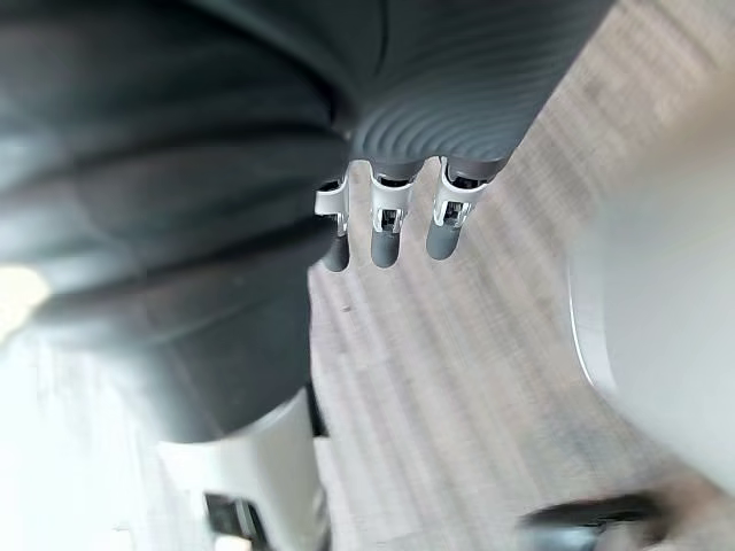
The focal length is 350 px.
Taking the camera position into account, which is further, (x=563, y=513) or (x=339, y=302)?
(x=339, y=302)

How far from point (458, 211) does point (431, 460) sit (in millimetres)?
491

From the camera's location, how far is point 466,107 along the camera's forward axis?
7.3 centimetres

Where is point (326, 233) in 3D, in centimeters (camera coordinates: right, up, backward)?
(-0.6, 1.1, -6.8)

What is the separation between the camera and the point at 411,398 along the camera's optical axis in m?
0.566

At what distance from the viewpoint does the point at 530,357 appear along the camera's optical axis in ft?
1.629

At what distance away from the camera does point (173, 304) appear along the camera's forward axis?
0.051 meters

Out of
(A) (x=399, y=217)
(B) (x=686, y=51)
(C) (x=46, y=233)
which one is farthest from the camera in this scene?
(B) (x=686, y=51)

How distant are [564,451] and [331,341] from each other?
0.396 meters

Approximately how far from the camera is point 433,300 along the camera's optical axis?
570 mm

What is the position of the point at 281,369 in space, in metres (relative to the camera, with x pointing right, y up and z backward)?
(-0.015, -0.015, -0.066)

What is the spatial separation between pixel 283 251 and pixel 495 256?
527 millimetres

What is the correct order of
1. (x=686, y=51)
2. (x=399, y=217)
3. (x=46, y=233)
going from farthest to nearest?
(x=686, y=51) > (x=399, y=217) > (x=46, y=233)

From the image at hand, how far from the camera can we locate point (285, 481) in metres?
0.069

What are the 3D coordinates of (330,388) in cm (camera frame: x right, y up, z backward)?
(-5.4, -18.2, -64.1)

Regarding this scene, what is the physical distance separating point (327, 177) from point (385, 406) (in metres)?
0.568

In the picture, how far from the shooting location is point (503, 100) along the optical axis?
7.5cm

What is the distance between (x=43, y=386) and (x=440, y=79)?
1542 millimetres

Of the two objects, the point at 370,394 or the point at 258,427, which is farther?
the point at 370,394

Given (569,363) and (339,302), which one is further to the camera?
(339,302)

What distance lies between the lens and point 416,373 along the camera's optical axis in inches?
22.39

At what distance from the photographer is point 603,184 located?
1.568 ft
